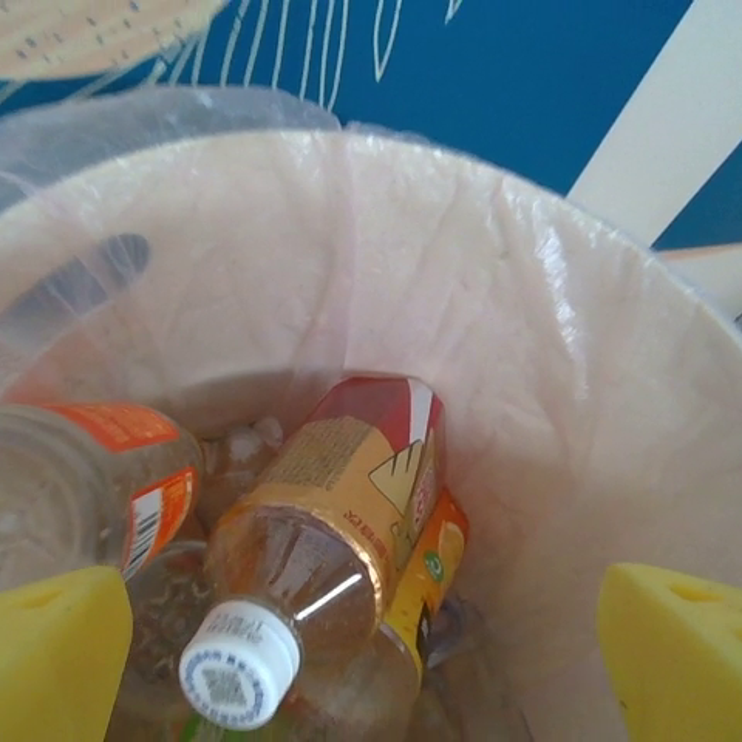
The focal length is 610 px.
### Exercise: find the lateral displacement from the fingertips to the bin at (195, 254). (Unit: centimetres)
6.2 left

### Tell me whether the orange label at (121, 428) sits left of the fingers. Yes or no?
Yes

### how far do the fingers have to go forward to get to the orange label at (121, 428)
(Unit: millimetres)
76

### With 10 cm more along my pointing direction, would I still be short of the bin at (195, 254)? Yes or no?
Yes

